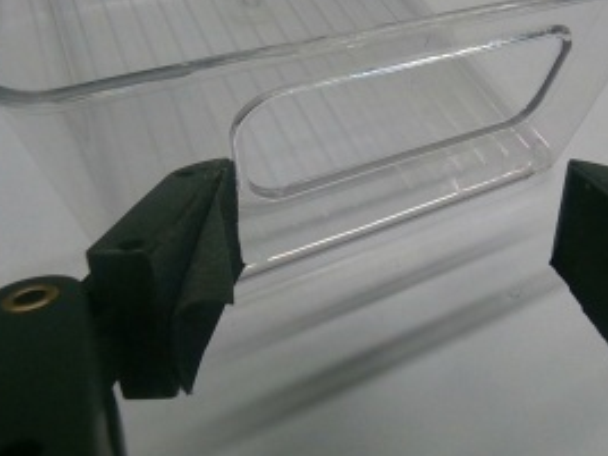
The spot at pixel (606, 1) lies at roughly 109 mm from the camera.
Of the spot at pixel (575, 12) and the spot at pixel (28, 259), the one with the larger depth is the spot at pixel (28, 259).
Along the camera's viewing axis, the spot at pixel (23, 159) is 177 mm out.
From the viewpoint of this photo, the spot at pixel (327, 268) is 155 mm away.
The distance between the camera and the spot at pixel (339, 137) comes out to 183 mm.
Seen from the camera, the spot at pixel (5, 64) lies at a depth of 201 mm.
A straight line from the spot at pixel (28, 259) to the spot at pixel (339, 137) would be 106 mm long.
